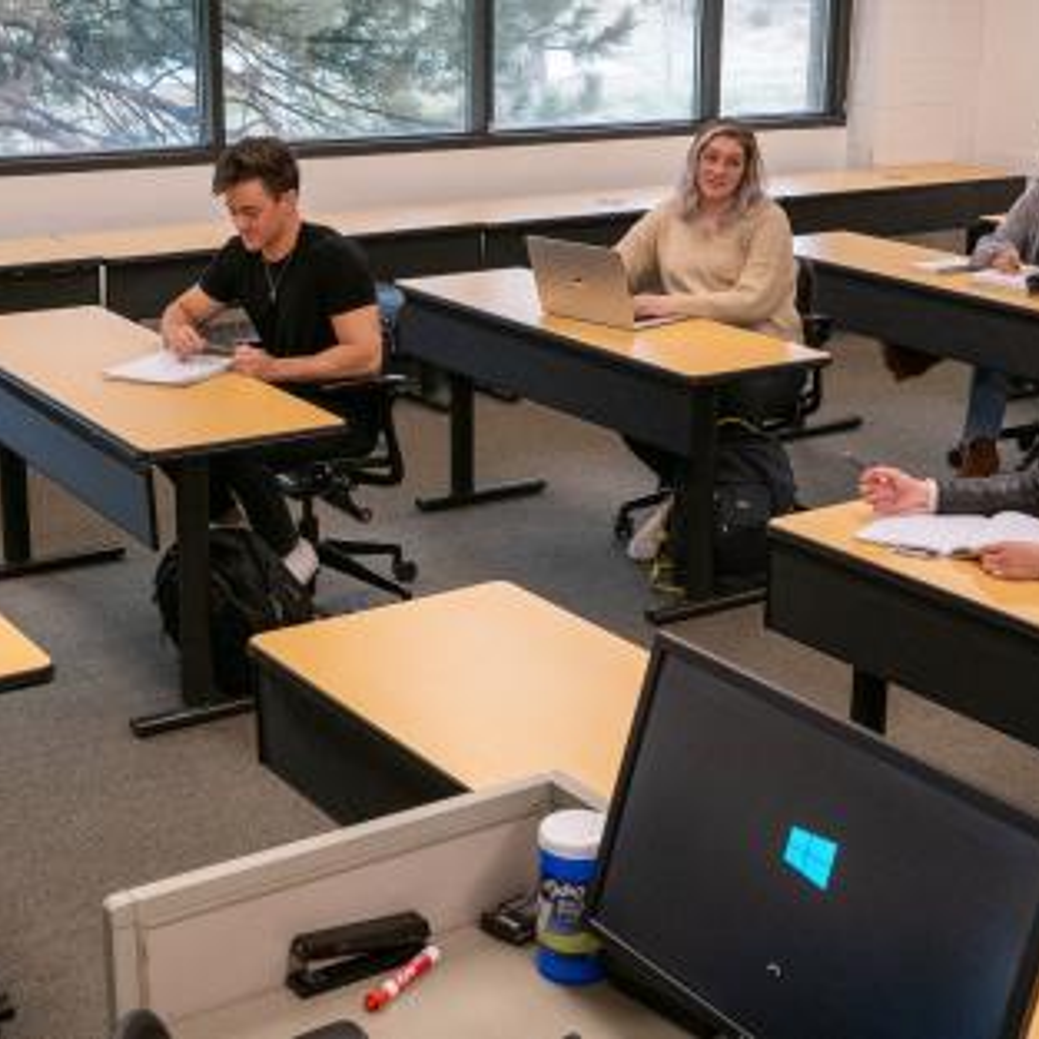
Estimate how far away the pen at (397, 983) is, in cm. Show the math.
Edges: (363, 1010), (440, 947)
Physical size across the view ≈ 9.8 cm
Apparent size = √((440 - 363)² + (1010 - 947)²) = 99 px
Focal length ≈ 1980 px
Depth = focal length · physical size / apparent size = 1980 · 9.8 / 99 = 196.0 cm
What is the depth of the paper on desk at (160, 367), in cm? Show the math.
Edges: (116, 364), (224, 372)
Physical size across the view ≈ 24.9 cm
Apparent size = √((224 - 116)² + (372 - 364)²) = 108 px
Depth = focal length · physical size / apparent size = 1980 · 24.9 / 108 = 456.5 cm
